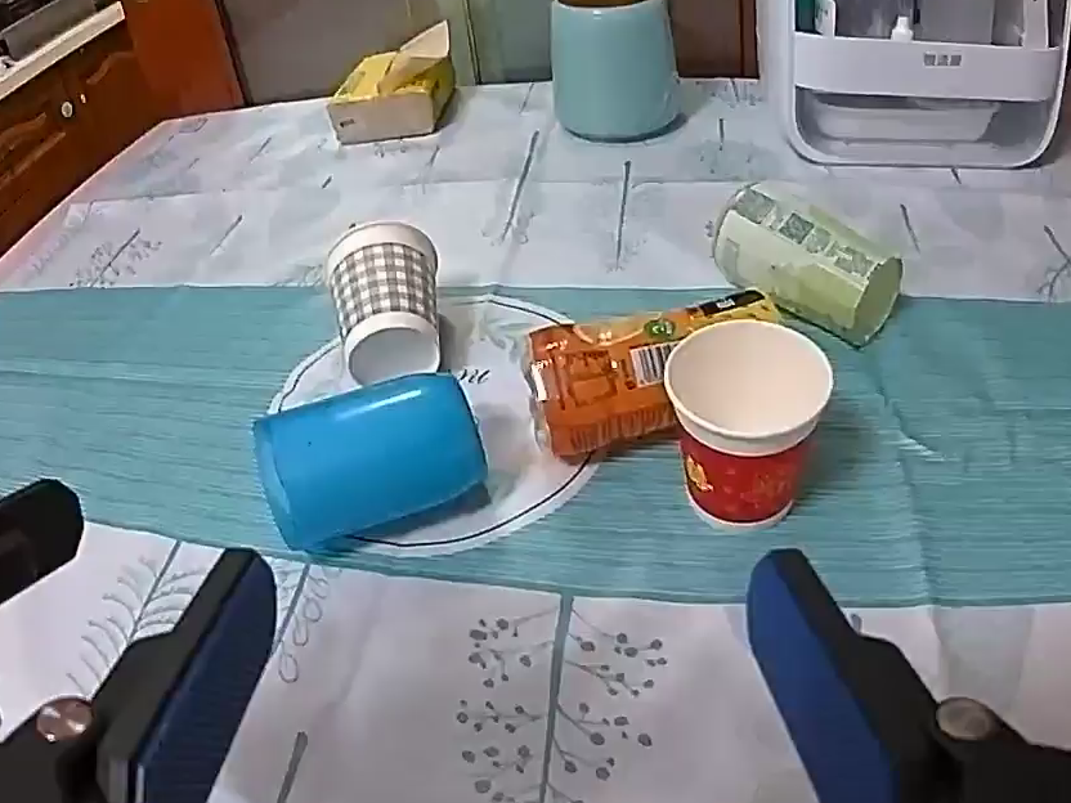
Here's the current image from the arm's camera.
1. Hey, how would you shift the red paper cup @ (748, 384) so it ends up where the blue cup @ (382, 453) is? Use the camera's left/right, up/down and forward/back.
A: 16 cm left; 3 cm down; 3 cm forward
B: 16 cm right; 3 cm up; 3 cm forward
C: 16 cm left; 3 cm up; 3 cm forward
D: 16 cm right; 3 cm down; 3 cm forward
A
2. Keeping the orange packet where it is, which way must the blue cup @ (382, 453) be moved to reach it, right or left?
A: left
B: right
B
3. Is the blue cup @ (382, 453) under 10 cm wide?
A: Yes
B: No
A
